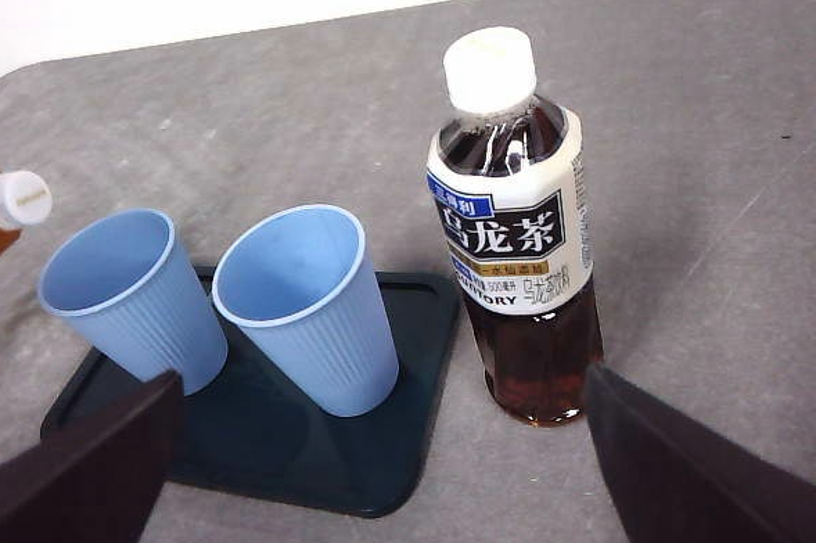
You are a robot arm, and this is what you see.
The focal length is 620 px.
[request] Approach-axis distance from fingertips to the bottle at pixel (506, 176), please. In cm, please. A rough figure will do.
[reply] 11 cm.
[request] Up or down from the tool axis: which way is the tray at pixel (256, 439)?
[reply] Down.
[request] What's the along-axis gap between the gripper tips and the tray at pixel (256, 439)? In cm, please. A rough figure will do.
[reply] 20 cm.
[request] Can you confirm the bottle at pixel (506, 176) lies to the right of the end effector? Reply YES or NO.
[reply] YES.
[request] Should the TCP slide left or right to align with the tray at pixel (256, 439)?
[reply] Left.
